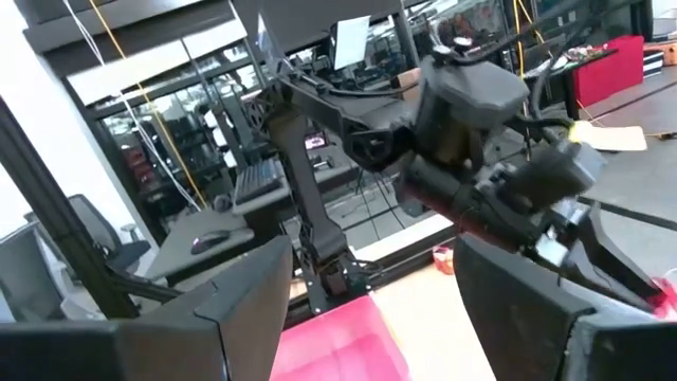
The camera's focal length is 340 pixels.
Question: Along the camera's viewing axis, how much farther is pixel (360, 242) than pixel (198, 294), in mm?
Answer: Compared with pixel (198, 294), pixel (360, 242) is farther from the lens by 2656 mm.

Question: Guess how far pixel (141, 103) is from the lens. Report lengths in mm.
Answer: Seen from the camera, pixel (141, 103) lies at a depth of 3146 mm.

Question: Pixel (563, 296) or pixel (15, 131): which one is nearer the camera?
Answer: Between pixel (563, 296) and pixel (15, 131), the one closer to the camera is pixel (563, 296).

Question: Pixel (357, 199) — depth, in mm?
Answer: The camera's distance to pixel (357, 199) comes out to 3629 mm.

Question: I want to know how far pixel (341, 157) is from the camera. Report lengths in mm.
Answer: In camera coordinates, pixel (341, 157) has a depth of 1196 mm.

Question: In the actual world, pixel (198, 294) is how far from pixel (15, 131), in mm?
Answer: The real-world distance between pixel (198, 294) and pixel (15, 131) is approximately 628 mm.

